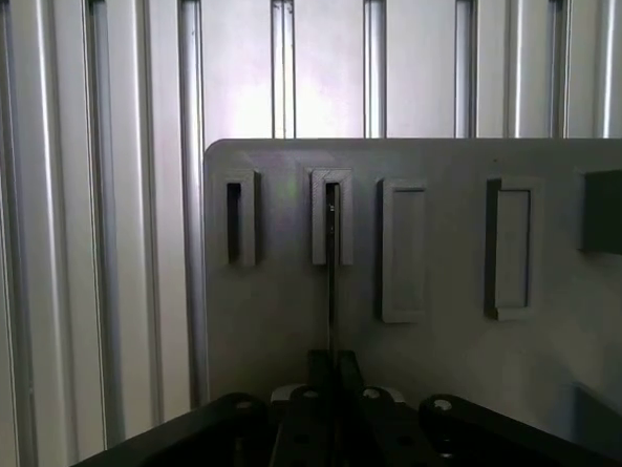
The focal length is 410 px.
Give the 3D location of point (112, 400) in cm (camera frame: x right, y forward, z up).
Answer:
(-9.0, 18.3, -7.6)

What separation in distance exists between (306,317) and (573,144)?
13.5 cm

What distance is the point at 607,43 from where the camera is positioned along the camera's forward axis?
183 millimetres

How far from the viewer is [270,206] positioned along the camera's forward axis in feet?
0.57

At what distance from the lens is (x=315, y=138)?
178mm

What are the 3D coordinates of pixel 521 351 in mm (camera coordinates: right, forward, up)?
(92, 180, -51)

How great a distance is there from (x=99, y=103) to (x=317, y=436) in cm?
16.3

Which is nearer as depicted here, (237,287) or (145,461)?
(145,461)

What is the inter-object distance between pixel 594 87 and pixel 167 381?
0.23 metres

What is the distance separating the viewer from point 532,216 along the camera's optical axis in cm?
16.8

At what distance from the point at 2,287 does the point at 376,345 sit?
0.17 metres

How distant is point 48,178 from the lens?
175 millimetres

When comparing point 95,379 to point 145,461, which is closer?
point 145,461

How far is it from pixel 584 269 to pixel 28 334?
24.6 centimetres

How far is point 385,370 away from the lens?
178 millimetres

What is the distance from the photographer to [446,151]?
174 millimetres

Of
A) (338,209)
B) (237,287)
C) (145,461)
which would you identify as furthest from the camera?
(237,287)

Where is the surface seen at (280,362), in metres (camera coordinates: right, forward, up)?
(-0.013, 0.176, -0.055)

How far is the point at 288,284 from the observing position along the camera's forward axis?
6.87 inches

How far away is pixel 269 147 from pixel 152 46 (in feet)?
0.22

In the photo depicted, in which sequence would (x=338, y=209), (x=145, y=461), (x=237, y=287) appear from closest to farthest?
(x=145, y=461)
(x=338, y=209)
(x=237, y=287)

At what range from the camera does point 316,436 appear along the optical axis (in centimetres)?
8.7
